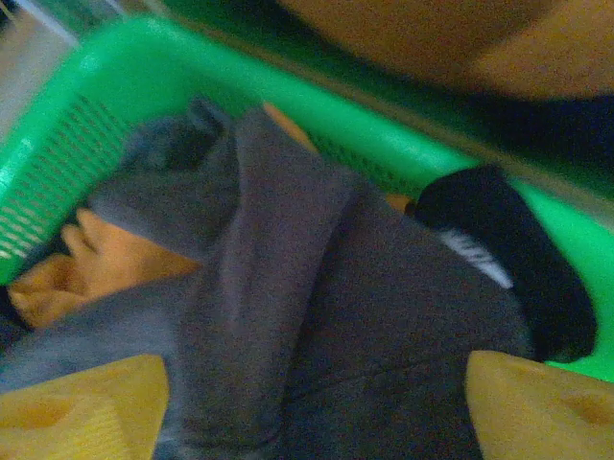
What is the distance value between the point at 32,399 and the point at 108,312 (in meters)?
0.088

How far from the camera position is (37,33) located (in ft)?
0.891

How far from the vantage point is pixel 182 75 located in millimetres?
244

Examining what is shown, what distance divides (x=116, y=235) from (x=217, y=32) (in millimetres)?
129

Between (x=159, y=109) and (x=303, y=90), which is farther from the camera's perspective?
(x=159, y=109)

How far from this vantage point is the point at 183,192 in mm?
184

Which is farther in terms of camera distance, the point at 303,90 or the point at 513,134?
the point at 303,90

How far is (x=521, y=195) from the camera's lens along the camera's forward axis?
0.146 metres

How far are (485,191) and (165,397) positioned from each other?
133 millimetres

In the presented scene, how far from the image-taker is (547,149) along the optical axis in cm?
14.5

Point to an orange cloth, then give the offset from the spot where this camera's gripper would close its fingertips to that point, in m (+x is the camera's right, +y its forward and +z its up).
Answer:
(106, 259), offset (-0.094, 0.081, 0.023)

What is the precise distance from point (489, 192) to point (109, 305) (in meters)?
0.160

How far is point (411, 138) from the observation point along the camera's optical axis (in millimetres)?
167

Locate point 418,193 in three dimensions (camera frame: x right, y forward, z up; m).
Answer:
(0.052, 0.175, 0.019)

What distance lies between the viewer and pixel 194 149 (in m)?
0.258

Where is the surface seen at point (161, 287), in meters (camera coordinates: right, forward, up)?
(-0.058, 0.151, -0.021)

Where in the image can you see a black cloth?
(499, 249)

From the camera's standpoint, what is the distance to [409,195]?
0.181 metres

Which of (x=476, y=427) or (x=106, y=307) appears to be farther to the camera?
(x=106, y=307)
